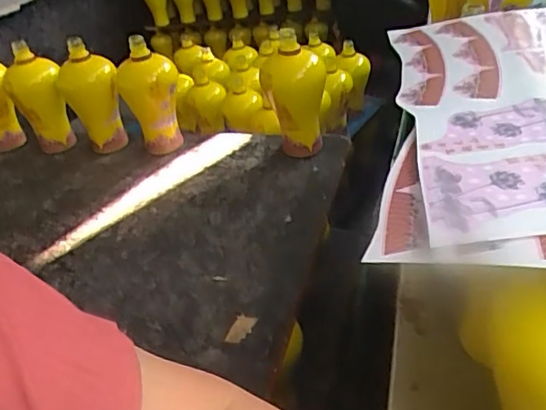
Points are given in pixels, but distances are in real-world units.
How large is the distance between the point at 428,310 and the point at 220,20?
1503mm

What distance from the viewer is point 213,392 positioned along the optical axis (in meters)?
0.301

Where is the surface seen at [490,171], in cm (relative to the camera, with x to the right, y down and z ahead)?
(14.4, -2.2, 37.6)

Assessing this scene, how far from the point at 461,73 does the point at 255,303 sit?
35.4 centimetres

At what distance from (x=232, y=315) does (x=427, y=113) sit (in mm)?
346

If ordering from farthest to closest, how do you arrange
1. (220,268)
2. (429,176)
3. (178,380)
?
(220,268) > (429,176) > (178,380)

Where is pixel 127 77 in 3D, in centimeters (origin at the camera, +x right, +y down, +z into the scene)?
(-22.9, -20.2, 89.4)

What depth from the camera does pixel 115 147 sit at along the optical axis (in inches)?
39.93

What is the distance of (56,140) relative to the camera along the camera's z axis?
1.019m

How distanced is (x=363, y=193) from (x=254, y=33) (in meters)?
0.733

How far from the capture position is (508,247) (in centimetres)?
31.7

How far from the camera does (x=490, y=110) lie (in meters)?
0.441

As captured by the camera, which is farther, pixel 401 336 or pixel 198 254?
pixel 198 254

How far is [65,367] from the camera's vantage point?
243 millimetres

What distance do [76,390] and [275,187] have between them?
25.50 inches

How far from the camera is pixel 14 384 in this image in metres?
0.224

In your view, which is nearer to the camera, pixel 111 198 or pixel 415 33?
pixel 415 33

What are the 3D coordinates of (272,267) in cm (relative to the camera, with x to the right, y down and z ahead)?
(-0.1, 8.1, 73.7)

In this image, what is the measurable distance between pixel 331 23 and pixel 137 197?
92.8 cm

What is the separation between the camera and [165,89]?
0.897 meters

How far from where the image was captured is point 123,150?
3.308 feet

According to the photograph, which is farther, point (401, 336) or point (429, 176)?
point (401, 336)

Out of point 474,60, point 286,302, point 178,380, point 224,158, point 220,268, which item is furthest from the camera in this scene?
point 224,158
